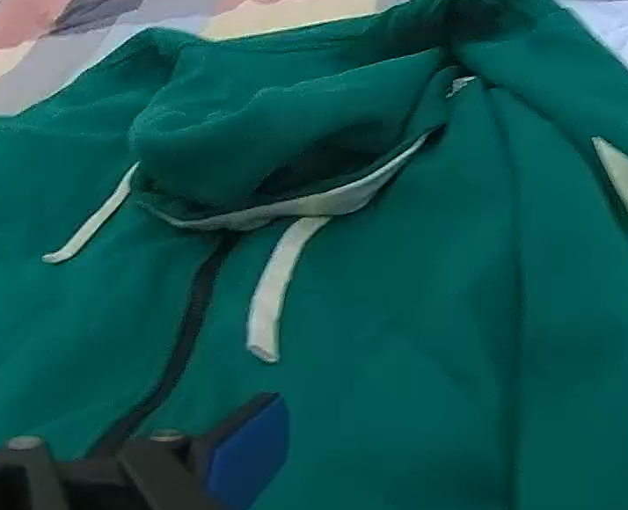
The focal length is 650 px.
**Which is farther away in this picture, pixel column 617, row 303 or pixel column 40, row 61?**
pixel column 40, row 61

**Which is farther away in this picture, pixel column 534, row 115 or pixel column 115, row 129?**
pixel column 115, row 129

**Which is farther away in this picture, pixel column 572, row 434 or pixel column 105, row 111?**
pixel column 105, row 111

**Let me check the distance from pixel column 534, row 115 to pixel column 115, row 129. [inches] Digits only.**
14.8

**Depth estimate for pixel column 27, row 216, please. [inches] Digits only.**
19.4

